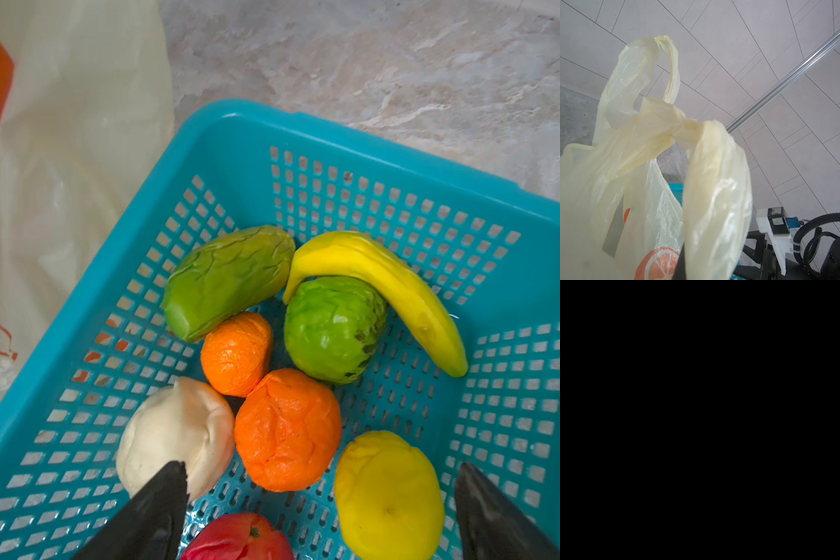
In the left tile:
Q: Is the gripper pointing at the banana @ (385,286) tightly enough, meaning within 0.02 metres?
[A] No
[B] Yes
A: [A]
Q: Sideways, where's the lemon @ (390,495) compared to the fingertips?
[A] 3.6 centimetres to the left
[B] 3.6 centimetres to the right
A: [B]
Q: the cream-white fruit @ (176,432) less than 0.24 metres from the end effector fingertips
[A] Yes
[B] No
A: [A]
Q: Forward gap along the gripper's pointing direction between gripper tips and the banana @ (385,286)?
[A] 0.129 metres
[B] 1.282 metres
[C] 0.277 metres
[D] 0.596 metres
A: [A]
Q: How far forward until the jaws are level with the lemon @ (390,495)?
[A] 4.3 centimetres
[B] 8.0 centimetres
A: [A]
